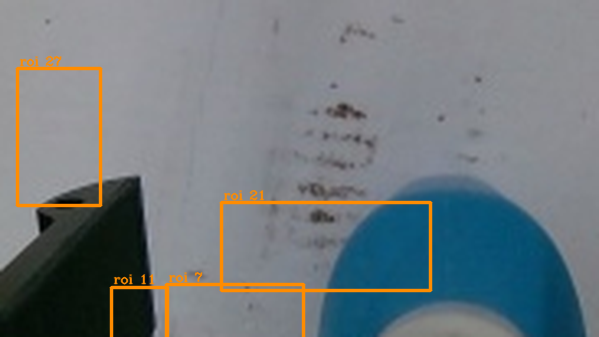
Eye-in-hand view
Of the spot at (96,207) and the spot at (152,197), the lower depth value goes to the spot at (96,207).
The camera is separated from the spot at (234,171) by 31.0 cm.
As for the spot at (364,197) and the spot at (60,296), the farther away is the spot at (364,197).
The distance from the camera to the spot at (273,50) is 30.8 cm.
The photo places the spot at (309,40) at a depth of 30.5 cm.
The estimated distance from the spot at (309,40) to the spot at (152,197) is 9.7 cm.
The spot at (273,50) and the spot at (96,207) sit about 22.0 cm from each other.
